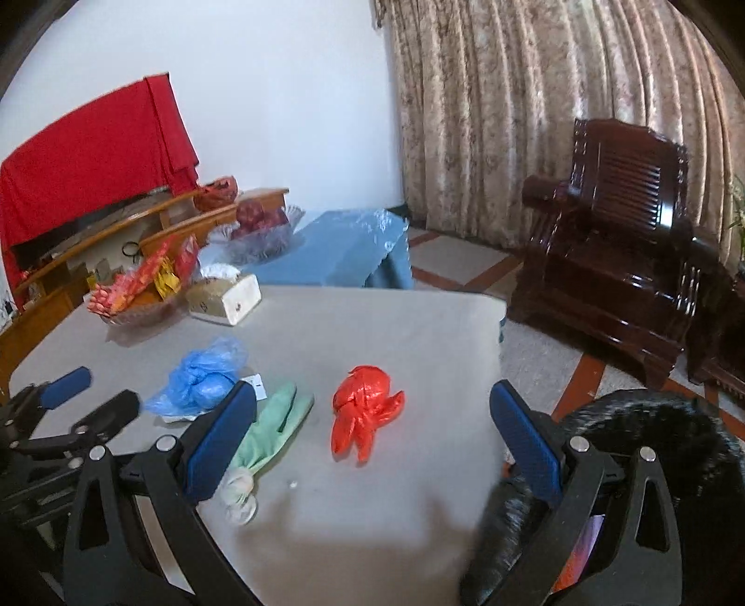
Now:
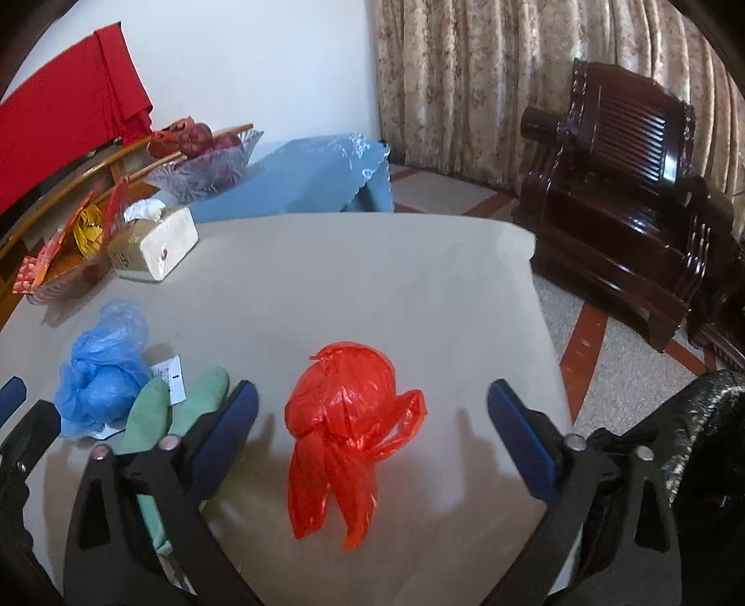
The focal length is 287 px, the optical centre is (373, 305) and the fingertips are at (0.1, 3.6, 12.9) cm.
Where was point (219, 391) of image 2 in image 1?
[292, 391]
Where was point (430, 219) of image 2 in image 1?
[426, 294]
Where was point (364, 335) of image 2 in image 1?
[376, 364]
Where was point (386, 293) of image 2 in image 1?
[391, 342]
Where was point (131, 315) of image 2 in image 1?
[235, 345]
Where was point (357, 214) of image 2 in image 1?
[376, 289]
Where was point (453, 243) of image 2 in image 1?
[440, 310]
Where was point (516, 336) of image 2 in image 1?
[466, 370]
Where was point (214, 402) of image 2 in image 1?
[290, 398]
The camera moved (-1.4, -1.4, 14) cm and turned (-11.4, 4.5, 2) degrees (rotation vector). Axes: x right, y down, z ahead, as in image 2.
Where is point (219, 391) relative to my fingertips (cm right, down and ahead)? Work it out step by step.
In image 1: (292, 391)
Lens distortion: significant, but it mostly cancels in the depth
Without the rotation = (292, 391) rotated by (11.4, -4.5, -2) degrees = (273, 336)
Shift in y = 336 - 391 = -55 px
Pixels from centre = 336 - 305 = 31 px
Depth = (focal length · move down - pixels from centre · move ahead) / shift = (287 · (-1.4) - 31 · 14) / (-55) = (-401.8 - 434) / (-55) = -835.8 / (-55) = 15.2 cm
Right of the camera ≈ -9.5 cm
Down from the camera ≈ 5.3 cm
From the fingertips = (right, down, depth) - fingertips = (-9.5, 5.3, 15.2) - (0.1, 3.6, 12.9) = (-9.6, 1.7, 2.3) cm
Between the fingers? no
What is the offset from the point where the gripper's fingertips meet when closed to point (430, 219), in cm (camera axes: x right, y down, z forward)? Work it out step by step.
In image 1: (426, 294)
Lens distortion: too large to triangulate
Depth by eye ≈ 28.7 cm
Right of the camera ≈ 6.0 cm
Down from the camera ≈ -9.1 cm
From the fingertips = (right, down, depth) - fingertips = (6.0, -9.1, 28.7) - (0.1, 3.6, 12.9) = (5.9, -12.7, 15.8) cm
Between the fingers? no
